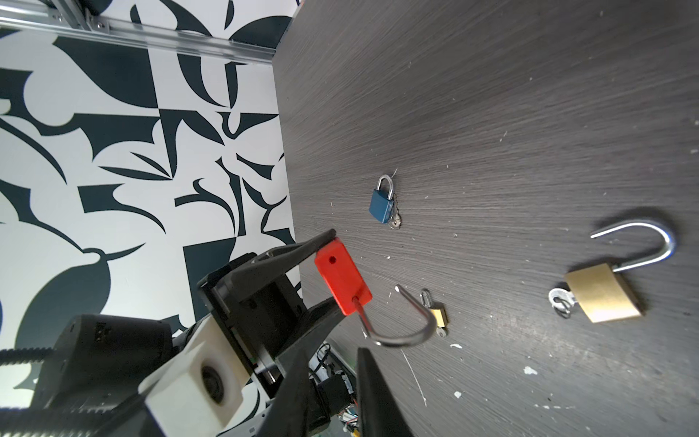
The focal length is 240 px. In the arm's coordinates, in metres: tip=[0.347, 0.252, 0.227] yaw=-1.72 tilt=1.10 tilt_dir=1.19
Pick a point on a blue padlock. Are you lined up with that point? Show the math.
Blue padlock: pixel (381, 206)
Where the gripper would land if lowered vertically: (571, 255)
Gap right in the image ≈ -0.203 m
Gap up in the image ≈ 0.001 m
Image right, in the arm's axes = (cos(yaw), sin(yaw)) = (cos(-1.72), sin(-1.72)) = (-0.149, -0.989)
Image up, in the arm's axes = (-sin(yaw), cos(yaw)) = (0.989, -0.149)
Move = gap right × image right + gap up × image up = -0.203 × (-0.149, -0.989) + 0.001 × (0.989, -0.149) = (0.031, 0.201) m
Target = tip + move = (0.347, 0.252) + (0.031, 0.201) = (0.378, 0.453) m
Length of the move = √(0.031² + 0.201²) = 0.203 m
Lined up (within 0.02 m)? 0.203 ≥ 0.02, so no
